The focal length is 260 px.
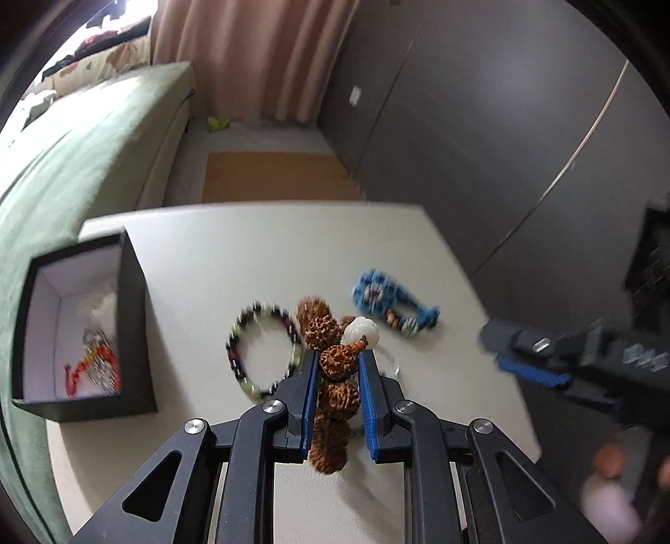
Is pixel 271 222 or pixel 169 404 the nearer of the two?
pixel 169 404

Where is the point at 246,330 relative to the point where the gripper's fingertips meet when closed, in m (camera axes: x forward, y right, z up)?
(0.054, -0.067, 0.005)

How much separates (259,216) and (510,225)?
1.865ft

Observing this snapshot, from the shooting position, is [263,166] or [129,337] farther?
[263,166]

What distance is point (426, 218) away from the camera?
0.328 metres

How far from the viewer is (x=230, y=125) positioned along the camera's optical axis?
120.5 cm

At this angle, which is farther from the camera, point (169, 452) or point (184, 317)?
point (184, 317)

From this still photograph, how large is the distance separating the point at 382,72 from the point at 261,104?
72.5cm

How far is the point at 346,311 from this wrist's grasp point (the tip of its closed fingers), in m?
0.090

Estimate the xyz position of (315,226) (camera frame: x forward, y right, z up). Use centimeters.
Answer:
(26.3, -2.3, 6.7)

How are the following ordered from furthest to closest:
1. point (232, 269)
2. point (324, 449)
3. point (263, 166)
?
1. point (263, 166)
2. point (232, 269)
3. point (324, 449)

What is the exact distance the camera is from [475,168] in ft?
1.849

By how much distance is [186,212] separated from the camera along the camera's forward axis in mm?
226

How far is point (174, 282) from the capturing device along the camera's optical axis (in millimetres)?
185

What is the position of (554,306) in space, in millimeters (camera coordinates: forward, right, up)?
(423, 482, -34)

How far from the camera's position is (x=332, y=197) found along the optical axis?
102.9 centimetres

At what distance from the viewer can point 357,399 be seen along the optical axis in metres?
0.114

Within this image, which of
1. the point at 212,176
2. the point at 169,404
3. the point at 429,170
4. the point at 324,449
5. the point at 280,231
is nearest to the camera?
the point at 324,449

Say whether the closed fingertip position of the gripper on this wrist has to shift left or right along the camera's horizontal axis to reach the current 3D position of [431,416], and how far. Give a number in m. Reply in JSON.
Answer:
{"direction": "right", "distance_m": 0.031}

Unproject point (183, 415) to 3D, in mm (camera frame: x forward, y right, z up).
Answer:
(135, -102, -82)

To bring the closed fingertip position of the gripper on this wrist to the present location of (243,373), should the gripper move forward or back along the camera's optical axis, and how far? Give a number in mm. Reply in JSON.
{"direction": "forward", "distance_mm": 33}

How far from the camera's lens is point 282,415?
7.6 cm

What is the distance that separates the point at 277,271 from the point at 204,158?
1.119m

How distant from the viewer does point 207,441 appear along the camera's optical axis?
6.2 centimetres

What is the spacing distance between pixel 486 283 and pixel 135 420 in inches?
28.60

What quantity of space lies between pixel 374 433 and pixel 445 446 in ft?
0.074

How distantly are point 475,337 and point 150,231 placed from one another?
34.9cm
